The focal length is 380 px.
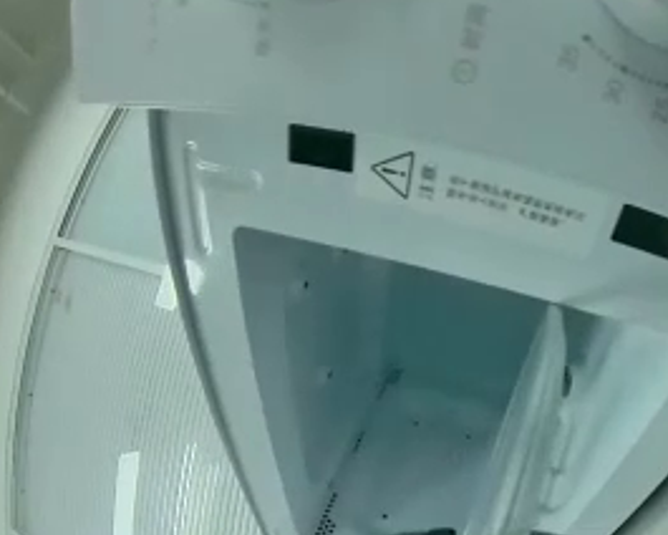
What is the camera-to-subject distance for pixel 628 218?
0.08m

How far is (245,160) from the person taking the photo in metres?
0.13

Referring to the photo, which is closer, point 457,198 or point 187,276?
point 457,198

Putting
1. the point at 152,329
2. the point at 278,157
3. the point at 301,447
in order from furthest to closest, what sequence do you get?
the point at 152,329 > the point at 301,447 > the point at 278,157

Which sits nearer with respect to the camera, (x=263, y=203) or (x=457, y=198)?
(x=457, y=198)

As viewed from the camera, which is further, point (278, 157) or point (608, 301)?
point (278, 157)

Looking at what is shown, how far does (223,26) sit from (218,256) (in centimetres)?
8.4

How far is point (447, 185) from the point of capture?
4.09 inches

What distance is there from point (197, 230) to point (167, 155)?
3.0cm

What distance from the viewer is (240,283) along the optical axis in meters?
0.16

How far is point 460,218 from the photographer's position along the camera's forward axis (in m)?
0.11

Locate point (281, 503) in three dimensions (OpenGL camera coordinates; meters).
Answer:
(-0.047, -0.161, -0.249)

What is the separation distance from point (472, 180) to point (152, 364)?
1.25m

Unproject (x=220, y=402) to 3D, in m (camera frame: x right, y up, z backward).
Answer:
(-0.065, -0.070, -0.210)

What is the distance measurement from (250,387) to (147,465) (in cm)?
115.7

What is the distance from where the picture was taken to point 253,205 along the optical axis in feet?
0.46

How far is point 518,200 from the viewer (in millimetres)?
96

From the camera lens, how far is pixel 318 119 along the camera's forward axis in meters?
0.10

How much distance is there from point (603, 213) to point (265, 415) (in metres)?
0.19

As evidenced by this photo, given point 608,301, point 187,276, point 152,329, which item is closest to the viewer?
point 608,301

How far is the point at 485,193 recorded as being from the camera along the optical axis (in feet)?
0.33

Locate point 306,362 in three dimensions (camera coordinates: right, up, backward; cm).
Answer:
(-1.8, -5.6, -23.6)
